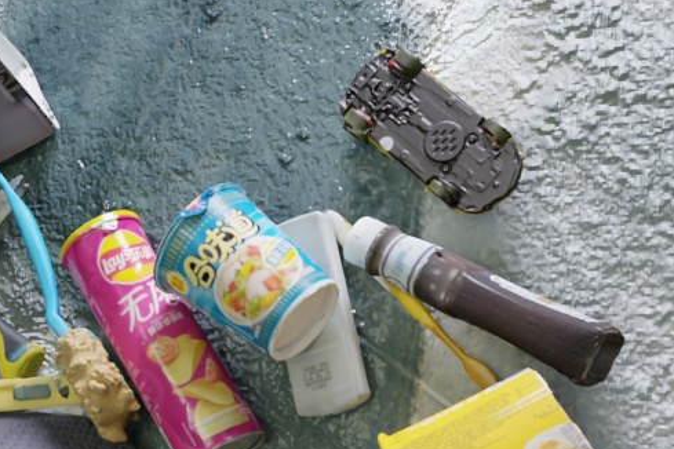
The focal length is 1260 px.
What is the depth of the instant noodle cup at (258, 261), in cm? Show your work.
Edges: (178, 213), (310, 345)
True size across the view ≈ 13.5 cm
Apparent size = sqrt((310 - 178)^2 + (345 - 213)^2) = 187 px
Depth = focal length * true size / apparent size = 1260 * 13.5 / 187 = 91.0 cm
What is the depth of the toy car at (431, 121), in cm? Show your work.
Edges: (356, 74), (513, 191)
True size across the view ≈ 14.0 cm
Apparent size = sqrt((513 - 356)^2 + (191 - 74)^2) = 196 px
Depth = focal length * true size / apparent size = 1260 * 14.0 / 196 = 90.0 cm
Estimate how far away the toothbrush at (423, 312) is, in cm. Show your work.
Edges: (328, 213), (492, 386)
True size across the view ≈ 17.3 cm
Apparent size = sqrt((492 - 328)^2 + (386 - 213)^2) = 238 px
Depth = focal length * true size / apparent size = 1260 * 17.3 / 238 = 91.6 cm
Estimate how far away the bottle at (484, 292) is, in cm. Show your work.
Edges: (348, 232), (613, 364)
True size across the view ≈ 20.2 cm
Apparent size = sqrt((613 - 348)^2 + (364 - 232)^2) = 296 px
Depth = focal length * true size / apparent size = 1260 * 20.2 / 296 = 86.0 cm
